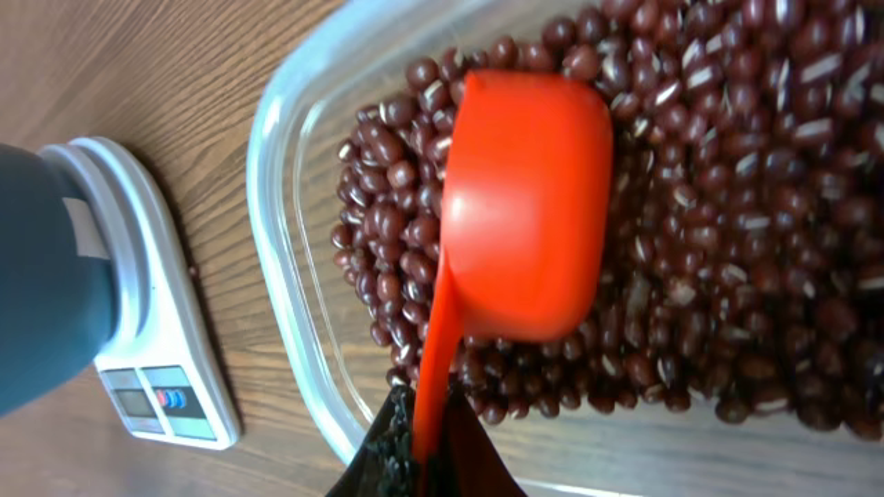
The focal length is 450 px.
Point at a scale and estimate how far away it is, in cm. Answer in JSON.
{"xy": [155, 361], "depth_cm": 29.2}
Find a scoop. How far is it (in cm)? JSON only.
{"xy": [532, 142], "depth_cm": 7.9}
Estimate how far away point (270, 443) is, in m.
0.28
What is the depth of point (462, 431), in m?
0.07
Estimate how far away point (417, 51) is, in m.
0.10
